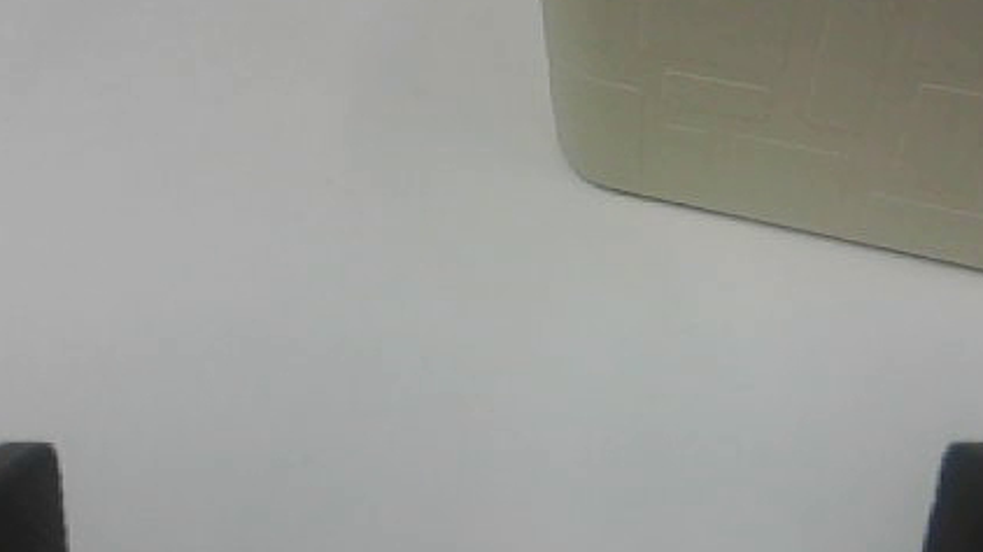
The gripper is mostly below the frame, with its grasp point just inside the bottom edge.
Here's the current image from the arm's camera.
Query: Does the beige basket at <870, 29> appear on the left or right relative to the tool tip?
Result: Right.
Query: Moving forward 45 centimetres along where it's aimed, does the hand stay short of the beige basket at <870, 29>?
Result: No.
